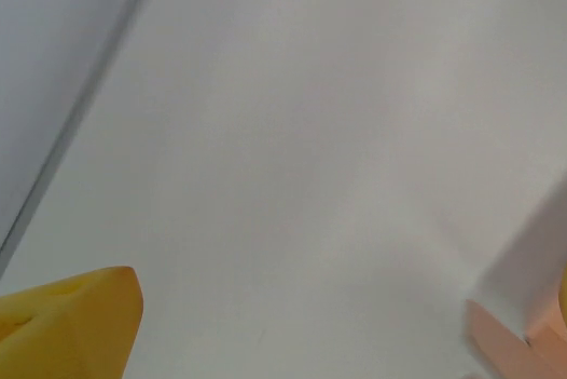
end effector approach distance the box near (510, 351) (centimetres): 9.9
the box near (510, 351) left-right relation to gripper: right
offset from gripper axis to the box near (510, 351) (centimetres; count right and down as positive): 10.2, 15.6
